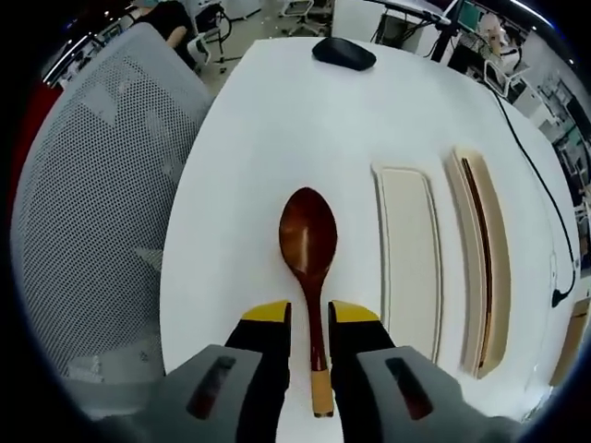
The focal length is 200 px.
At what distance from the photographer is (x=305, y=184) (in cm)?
15.9

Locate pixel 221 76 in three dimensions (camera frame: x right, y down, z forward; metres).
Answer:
(-0.800, -1.327, 1.382)

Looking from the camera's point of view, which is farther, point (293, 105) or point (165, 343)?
point (293, 105)

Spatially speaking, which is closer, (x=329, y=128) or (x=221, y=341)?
(x=221, y=341)

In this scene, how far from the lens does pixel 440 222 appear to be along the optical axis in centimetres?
14.5

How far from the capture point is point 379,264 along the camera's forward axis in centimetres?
13.6

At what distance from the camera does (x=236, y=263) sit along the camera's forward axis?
0.454 feet

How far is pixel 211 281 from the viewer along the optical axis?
0.133 metres

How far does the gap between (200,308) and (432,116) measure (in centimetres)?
32.9

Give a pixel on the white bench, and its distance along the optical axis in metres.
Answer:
(268,120), 0.185 metres

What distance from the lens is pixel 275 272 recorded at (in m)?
0.136

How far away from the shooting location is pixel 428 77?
0.233 meters

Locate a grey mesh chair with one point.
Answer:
(101,203)

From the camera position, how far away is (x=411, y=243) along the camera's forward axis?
140 mm

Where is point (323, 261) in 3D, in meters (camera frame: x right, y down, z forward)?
(0.012, 0.030, 0.124)

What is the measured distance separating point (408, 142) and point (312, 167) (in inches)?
4.28

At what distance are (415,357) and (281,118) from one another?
0.216 metres

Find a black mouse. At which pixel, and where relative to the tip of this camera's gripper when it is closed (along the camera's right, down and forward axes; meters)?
[343, 53], offset (0.046, -0.294, 0.081)

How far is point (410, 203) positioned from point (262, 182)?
0.128 meters

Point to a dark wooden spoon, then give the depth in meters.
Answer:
[309, 243], 0.125 meters

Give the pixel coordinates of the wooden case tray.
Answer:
[482,258]
